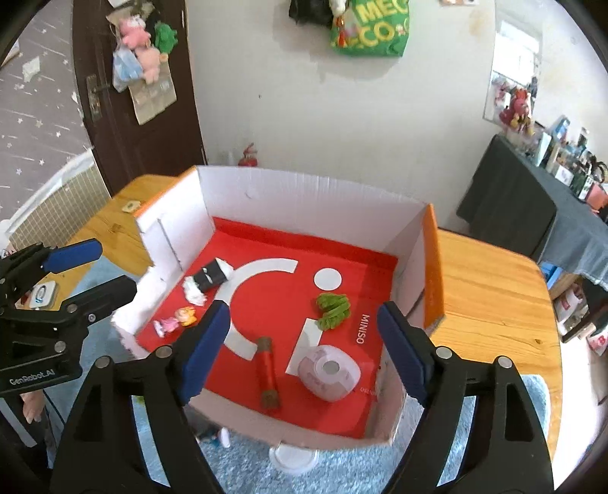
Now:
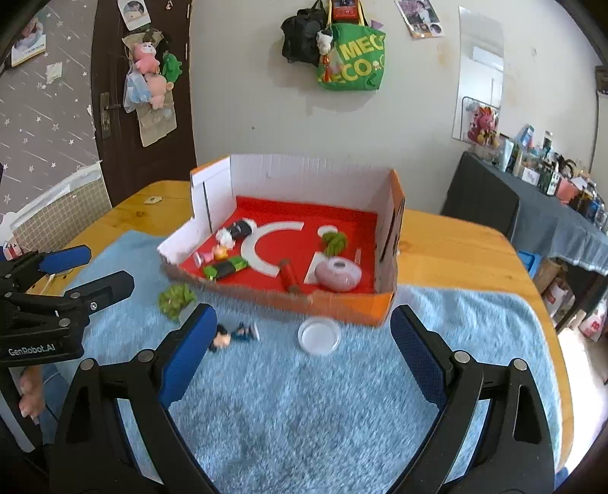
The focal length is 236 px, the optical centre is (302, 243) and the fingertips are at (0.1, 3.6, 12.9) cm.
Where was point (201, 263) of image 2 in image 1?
[163, 334]
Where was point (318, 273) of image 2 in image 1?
[302, 376]
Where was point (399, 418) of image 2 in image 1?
out of view
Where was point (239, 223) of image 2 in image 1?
[209, 268]
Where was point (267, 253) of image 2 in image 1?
[244, 317]
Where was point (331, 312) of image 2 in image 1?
[309, 445]
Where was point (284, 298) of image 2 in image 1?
[252, 426]
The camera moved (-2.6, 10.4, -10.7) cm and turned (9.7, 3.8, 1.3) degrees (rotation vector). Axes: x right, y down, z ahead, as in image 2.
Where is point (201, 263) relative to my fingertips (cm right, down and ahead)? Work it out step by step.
Match in image 1: (163, 334)
Lens distortion: too large to triangulate
Depth by eye ≈ 28.9 cm
Right of the camera ≈ -13.3 cm
Down from the camera ≈ 2.6 cm
From the fingertips = (right, down, depth) - fingertips = (-13.3, 2.6, 28.9) - (0.1, 3.6, 12.9) = (-13.4, -1.0, 16.0) cm
Would closing now pinch that exact spot? no
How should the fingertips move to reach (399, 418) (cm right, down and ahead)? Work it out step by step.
Match in image 1: out of view, so can't triangulate
Depth by eye ≈ 14.3 cm
Right of the camera ≈ 8.2 cm
Down from the camera ≈ 14.6 cm
From the fingertips = (right, down, depth) - fingertips = (8.2, 14.6, 14.3) - (0.1, 3.6, 12.9) = (8.1, 11.0, 1.4) cm
Would closing now pinch that exact spot? no
